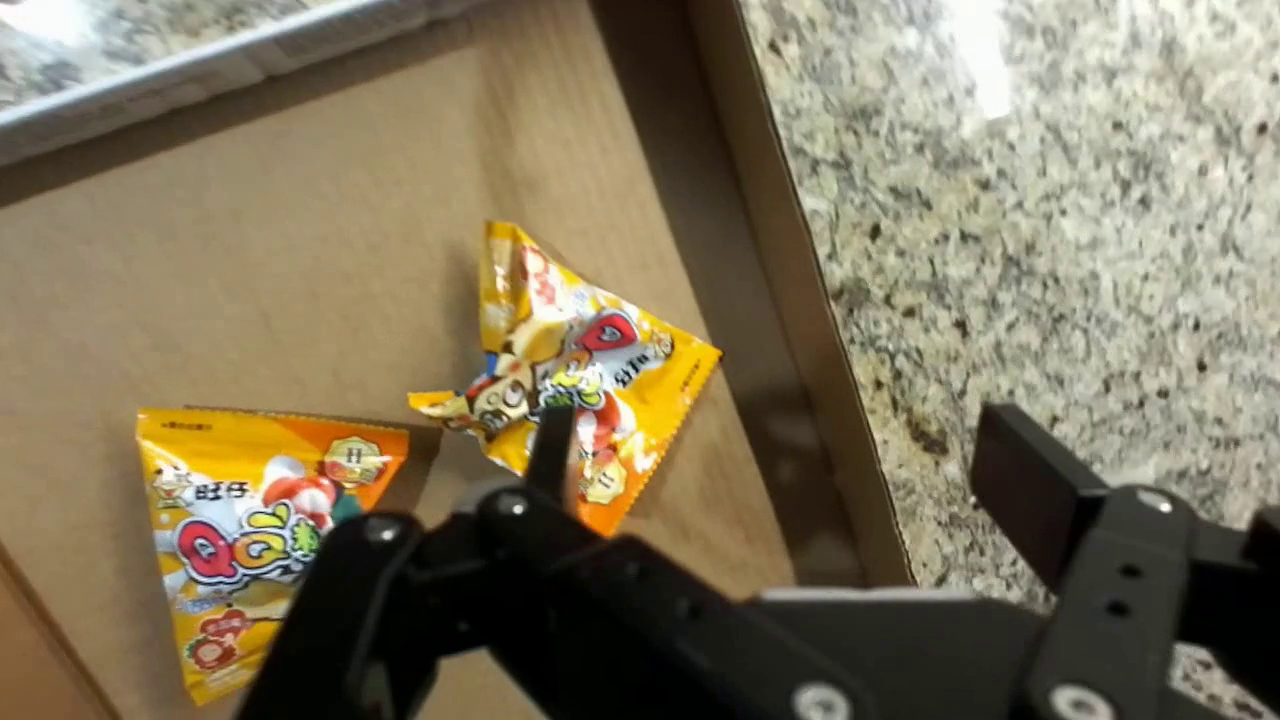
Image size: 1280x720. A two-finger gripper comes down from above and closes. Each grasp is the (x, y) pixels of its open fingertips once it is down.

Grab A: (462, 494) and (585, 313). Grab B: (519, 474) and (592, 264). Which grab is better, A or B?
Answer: B

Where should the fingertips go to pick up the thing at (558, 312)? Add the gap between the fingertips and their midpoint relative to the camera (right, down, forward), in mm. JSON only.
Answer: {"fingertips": [[505, 473], [610, 276]], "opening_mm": 90, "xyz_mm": [-35, 6, 293]}

